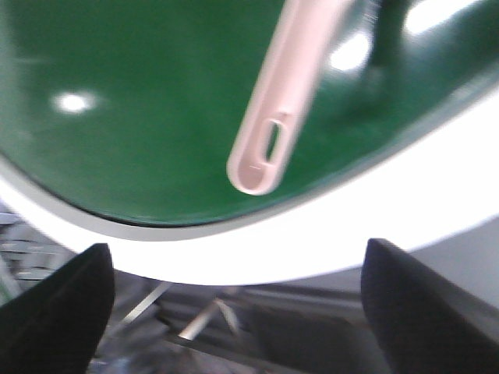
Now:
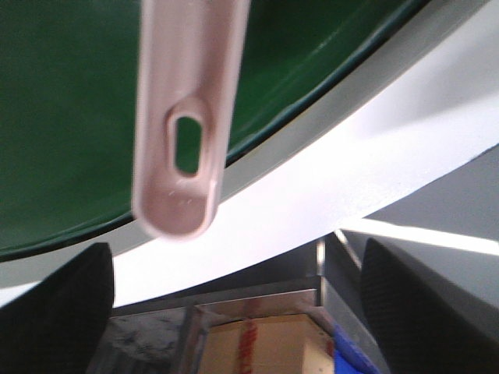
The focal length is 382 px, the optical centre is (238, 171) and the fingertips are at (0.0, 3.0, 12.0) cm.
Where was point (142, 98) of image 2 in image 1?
[257, 103]
